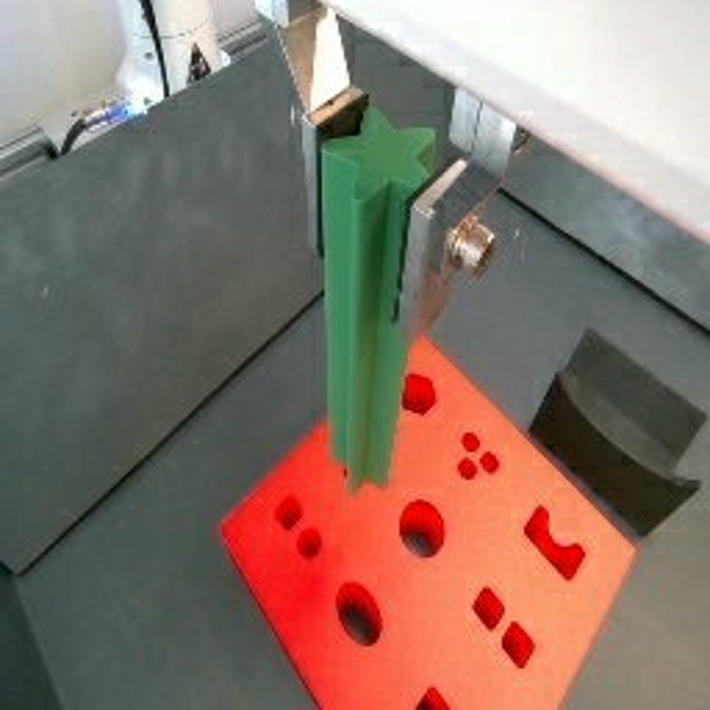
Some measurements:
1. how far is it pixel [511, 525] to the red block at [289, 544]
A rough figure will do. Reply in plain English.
As the crow flies, pixel [511, 525] to the red block at [289, 544] is 17 cm.
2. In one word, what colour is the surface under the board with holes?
Grey
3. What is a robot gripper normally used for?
It is used to grasp, hold and move objects.
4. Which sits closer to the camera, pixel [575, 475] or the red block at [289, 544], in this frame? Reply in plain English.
The nearer to the camera, of pixel [575, 475] and the red block at [289, 544], is the red block at [289, 544].
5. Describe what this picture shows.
A gripper holds a long green star-shaped peg above a red board with holes of various shapes, with a dark curved block nearby.
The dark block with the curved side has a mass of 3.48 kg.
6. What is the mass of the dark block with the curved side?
The dark block with the curved side has a mass of 3.48 kg.
